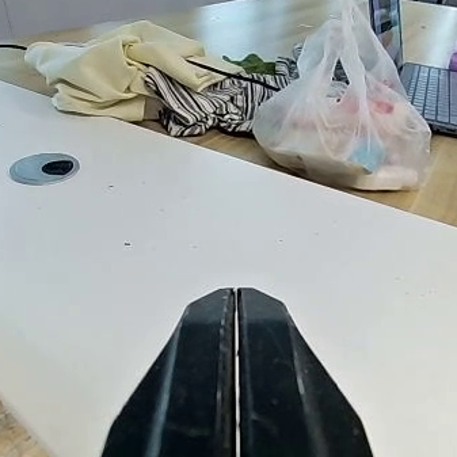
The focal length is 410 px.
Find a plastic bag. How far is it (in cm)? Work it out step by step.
Pixel: (343, 133)
Opposite edges: (297, 65), (429, 145)
Size in the image = √((429 - 297)² + (145 - 65)²) = 154 px
True size ≈ 16.7 cm
Depth = focal length × true size / size in the image = 410 × 16.7 / 154 = 44.5 cm
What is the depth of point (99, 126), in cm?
47.0
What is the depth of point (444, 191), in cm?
45.6
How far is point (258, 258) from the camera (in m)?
0.31
